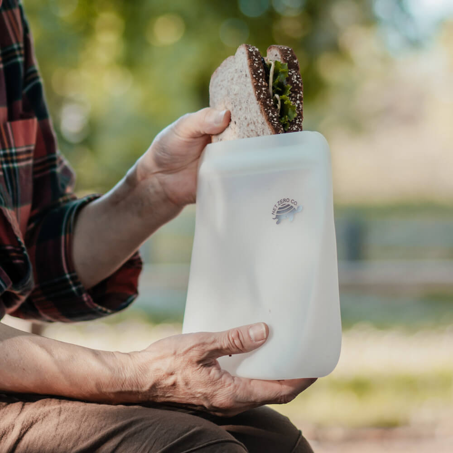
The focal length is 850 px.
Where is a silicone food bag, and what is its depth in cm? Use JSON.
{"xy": [267, 254], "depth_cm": 74.3}
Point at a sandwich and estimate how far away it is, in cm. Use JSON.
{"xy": [258, 93], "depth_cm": 77.8}
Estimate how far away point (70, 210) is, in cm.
90.4
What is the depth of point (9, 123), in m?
0.835
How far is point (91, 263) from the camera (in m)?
0.897
